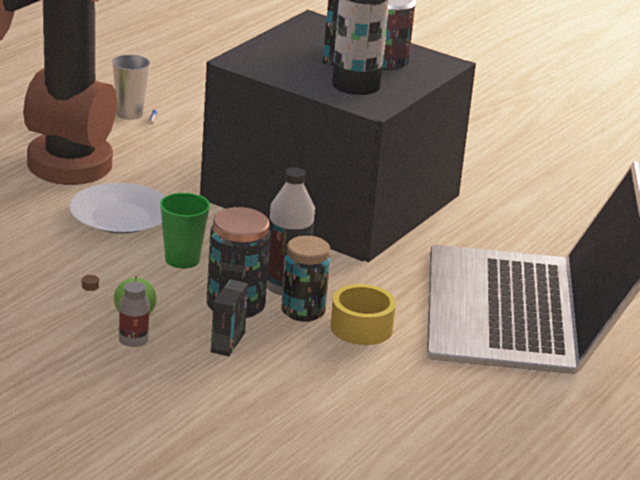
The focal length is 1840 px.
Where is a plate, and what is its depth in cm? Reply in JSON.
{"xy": [118, 207], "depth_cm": 296.6}
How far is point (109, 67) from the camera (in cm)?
344.5
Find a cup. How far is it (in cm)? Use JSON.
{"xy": [183, 228], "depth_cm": 277.6}
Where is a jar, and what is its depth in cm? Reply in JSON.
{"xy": [306, 278], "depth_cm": 267.0}
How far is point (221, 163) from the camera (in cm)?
296.5
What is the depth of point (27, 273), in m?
2.773
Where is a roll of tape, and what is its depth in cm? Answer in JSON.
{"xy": [363, 314], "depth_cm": 265.2}
